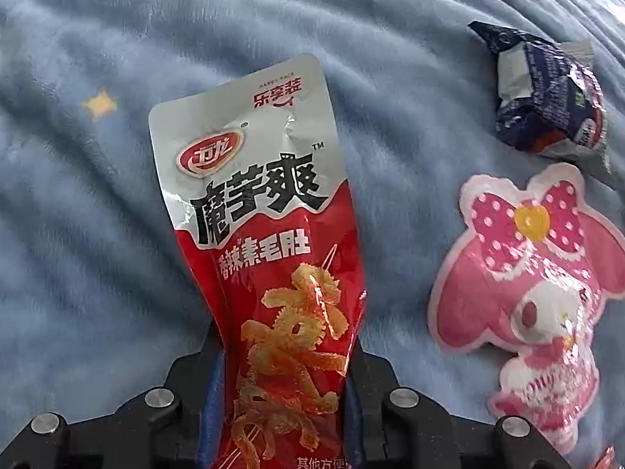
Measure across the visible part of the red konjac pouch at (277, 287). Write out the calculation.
Physical span ≈ 4.4 cm
Endpoints: (204, 295), (363, 278)
Span in pixels = sqrt((363 - 204)^2 + (295 - 278)^2) = 160 px
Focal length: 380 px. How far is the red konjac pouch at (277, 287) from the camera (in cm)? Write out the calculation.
Distance from the camera = focal length * physical span / span in pixels = 380 * 4.4 / 160 = 10.5 cm
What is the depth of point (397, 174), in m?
0.137
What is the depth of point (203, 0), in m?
0.167
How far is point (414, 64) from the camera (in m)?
0.159
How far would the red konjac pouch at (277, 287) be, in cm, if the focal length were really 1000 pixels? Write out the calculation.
Distance from the camera = focal length * physical span / span in pixels = 1000 * 4.4 / 160 = 27.5 cm
